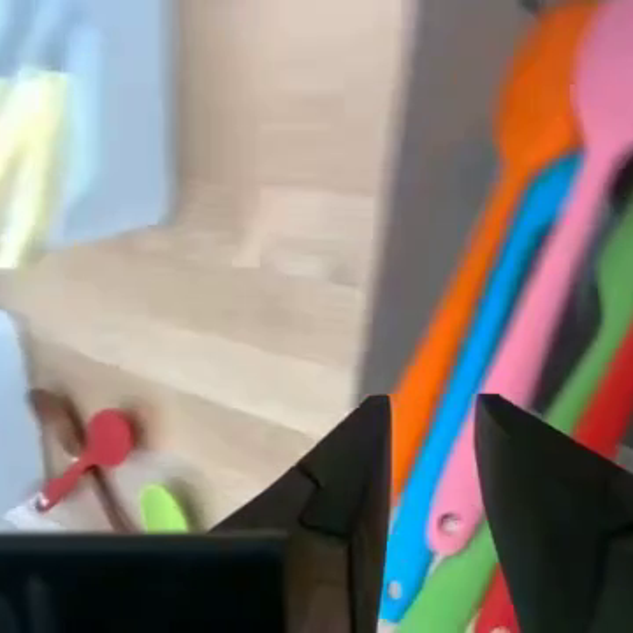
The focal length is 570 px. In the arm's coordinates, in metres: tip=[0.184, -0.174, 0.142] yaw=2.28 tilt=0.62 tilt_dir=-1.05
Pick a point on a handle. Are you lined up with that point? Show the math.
Handle: pixel (510, 380)
Spot straight below the gripper: (576, 317)
Error right in the picture ≈ -0.016 m
Error up in the picture ≈ -0.020 m
Picture right, in the arm's axes = (cos(yaw), sin(yaw)) = (cos(2.28), sin(2.28)) = (-0.651, 0.759)
Picture up, in the arm's axes = (-sin(yaw), cos(yaw)) = (-0.759, -0.651)
Move = error right × picture right + error up × picture up = -0.016 × (-0.651, 0.759) + (-0.020) × (-0.759, -0.651) = (0.026, 0.001) m
Target = tip + move = (0.184, -0.174) + (0.026, 0.001) = (0.210, -0.173) m
Distance to move = √(0.026² + 0.001²) = 0.026 m
Lined up (within 0.02 m)? 0.026 ≥ 0.02, so no
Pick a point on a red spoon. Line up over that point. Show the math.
Red spoon: pixel (109, 445)
Spot straight below the gripper: (576, 317)
Error right in the picture ≈ -0.349 m
Error up in the picture ≈ -0.158 m
Picture right, in the arm's axes = (cos(yaw), sin(yaw)) = (cos(2.28), sin(2.28)) = (-0.651, 0.759)
Picture up, in the arm's axes = (-sin(yaw), cos(yaw)) = (-0.759, -0.651)
Move = error right × picture right + error up × picture up = -0.349 × (-0.651, 0.759) + (-0.158) × (-0.759, -0.651) = (0.347, -0.162) m
Target = tip + move = (0.184, -0.174) + (0.347, -0.162) = (0.531, -0.336) m
Distance to move = √(0.347² + (-0.162)²) = 0.383 m
Lined up before the move (within 0.02 m)? 0.383 ≥ 0.02, so no
